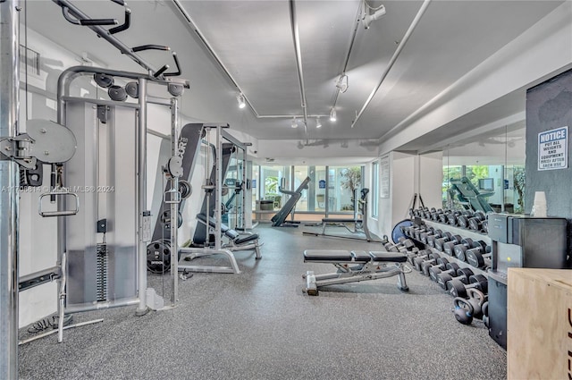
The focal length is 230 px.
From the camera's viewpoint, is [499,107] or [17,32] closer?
[17,32]

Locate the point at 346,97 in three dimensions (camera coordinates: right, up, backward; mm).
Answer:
(895, 1378, -3463)

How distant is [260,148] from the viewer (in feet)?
22.7

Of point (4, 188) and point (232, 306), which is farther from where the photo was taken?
point (232, 306)

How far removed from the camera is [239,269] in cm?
357

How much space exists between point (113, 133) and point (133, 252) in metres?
1.15

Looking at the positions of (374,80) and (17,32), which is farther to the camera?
(374,80)

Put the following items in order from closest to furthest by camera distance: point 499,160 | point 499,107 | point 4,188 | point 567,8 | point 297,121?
1. point 4,188
2. point 567,8
3. point 499,107
4. point 499,160
5. point 297,121

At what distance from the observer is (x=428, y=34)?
6.57 ft

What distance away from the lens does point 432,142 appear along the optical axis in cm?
455

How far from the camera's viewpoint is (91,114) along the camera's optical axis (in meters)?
2.13

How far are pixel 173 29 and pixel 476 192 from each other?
14.9 ft

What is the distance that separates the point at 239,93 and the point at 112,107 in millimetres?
1606

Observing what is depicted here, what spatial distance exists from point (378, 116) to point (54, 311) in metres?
5.20

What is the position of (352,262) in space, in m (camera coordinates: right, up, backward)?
(0.83, -0.91, -2.92)

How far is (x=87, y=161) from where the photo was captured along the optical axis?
2.13 metres

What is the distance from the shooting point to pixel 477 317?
2.24 metres

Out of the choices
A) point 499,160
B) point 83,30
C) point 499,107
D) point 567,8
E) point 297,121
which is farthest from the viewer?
point 297,121

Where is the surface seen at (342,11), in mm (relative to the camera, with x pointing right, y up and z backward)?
(424, 1334, -1743)

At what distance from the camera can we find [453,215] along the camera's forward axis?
3.68 m

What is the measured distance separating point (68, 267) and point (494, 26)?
13.6ft

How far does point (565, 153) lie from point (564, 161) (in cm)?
6

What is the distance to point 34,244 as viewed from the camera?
2152 mm
